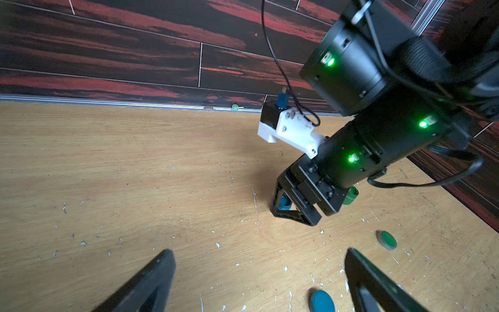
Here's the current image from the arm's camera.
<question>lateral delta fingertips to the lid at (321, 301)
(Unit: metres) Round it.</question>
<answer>right: 0.09</answer>
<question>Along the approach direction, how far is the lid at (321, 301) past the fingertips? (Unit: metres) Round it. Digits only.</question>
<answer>0.07</answer>
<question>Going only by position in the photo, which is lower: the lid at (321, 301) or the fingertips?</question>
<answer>the lid at (321, 301)</answer>
